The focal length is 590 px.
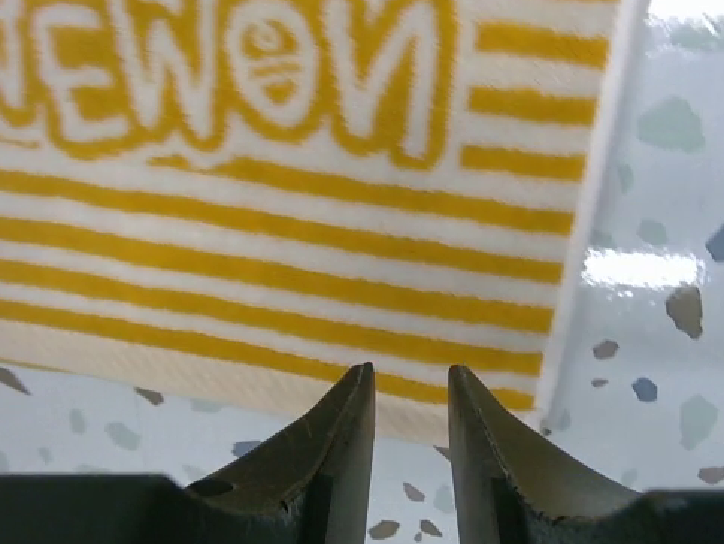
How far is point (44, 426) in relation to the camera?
0.253 metres

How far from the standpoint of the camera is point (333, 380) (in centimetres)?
20.8

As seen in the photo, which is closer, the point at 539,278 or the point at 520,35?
the point at 520,35

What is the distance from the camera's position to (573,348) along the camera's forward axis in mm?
192

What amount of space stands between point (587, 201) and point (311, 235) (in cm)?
8.7

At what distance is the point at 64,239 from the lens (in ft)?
0.695

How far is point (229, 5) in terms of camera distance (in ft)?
0.574

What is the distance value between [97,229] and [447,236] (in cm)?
11.8

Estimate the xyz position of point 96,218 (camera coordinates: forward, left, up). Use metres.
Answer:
(0.207, 0.089, 0.017)

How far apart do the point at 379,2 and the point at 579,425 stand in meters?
0.151

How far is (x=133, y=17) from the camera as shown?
0.601ft

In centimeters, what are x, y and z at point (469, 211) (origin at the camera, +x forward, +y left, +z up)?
(18.1, -3.3, 1.9)

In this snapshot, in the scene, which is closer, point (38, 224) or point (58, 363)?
point (38, 224)

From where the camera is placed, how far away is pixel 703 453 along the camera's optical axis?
0.631ft

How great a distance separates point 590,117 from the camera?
0.169 metres

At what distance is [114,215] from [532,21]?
0.145 metres

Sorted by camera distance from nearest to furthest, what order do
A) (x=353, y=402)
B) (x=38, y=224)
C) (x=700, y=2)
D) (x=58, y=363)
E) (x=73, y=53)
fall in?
1. (x=353, y=402)
2. (x=700, y=2)
3. (x=73, y=53)
4. (x=38, y=224)
5. (x=58, y=363)

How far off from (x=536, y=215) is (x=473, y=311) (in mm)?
37

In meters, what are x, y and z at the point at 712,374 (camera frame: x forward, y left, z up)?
(0.184, -0.117, -0.034)

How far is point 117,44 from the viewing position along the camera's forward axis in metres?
0.187

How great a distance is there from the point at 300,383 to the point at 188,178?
7.9 centimetres

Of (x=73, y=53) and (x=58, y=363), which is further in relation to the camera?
(x=58, y=363)

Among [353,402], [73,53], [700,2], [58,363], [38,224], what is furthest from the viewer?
[58,363]
